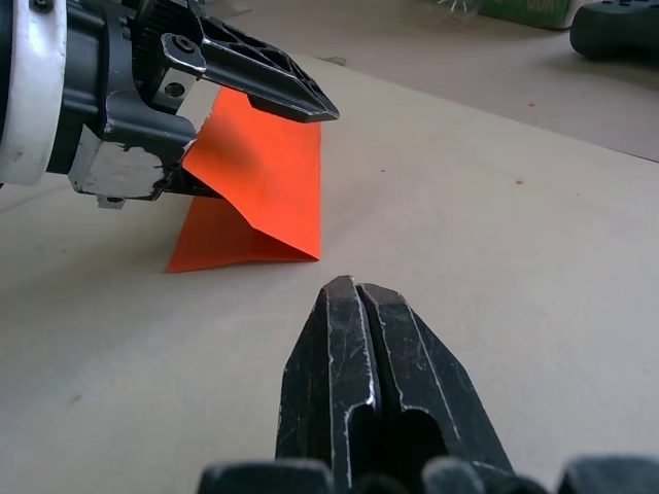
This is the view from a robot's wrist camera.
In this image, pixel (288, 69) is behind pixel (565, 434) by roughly 2.2 inches.
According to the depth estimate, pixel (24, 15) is 4.2 inches from the camera.
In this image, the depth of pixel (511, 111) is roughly 10.5 inches.
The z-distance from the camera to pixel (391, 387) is 2.4 inches.
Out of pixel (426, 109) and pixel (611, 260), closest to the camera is pixel (611, 260).
